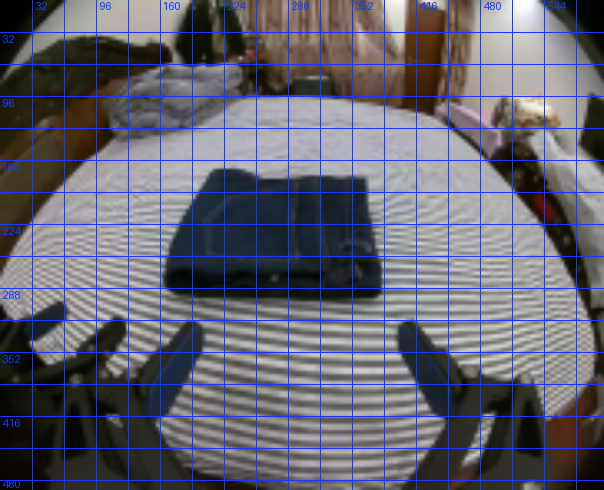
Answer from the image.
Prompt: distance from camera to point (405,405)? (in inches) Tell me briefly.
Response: The range from the camera to point (405,405) is 8 in.

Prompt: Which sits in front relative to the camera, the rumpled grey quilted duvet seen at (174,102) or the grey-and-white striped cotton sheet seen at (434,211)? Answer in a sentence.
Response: Of the rumpled grey quilted duvet seen at (174,102) and the grey-and-white striped cotton sheet seen at (434,211), the one in front from the camera's view is the grey-and-white striped cotton sheet.

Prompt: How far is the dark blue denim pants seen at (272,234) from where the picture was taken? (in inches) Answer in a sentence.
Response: From the viewpoint of this photo, the dark blue denim pants seen at (272,234) are 13 in away.

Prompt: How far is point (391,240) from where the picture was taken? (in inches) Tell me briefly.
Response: The camera depth at point (391,240) is 14 in.

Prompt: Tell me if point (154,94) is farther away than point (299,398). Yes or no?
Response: yes

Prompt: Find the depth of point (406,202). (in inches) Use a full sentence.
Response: The distance between the camera and point (406,202) comes out to 17 in.

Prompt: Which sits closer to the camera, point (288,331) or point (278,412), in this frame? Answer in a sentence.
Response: Comparing how far point (288,331) and point (278,412) are from the camera, the nearer is point (278,412).

